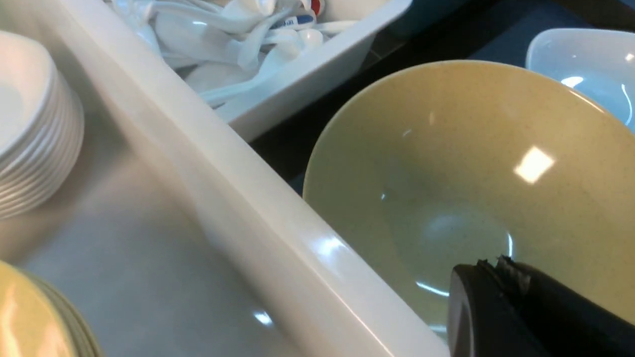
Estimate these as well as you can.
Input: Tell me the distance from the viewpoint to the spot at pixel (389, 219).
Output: 13.3 inches
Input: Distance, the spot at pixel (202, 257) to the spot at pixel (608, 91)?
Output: 15.1 inches
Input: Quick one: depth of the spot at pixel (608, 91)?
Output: 16.3 inches
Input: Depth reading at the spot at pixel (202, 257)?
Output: 13.4 inches
